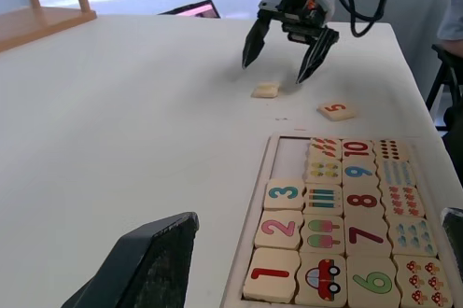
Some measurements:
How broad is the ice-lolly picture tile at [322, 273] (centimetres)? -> 2.8
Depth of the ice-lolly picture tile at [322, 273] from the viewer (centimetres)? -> 21.2
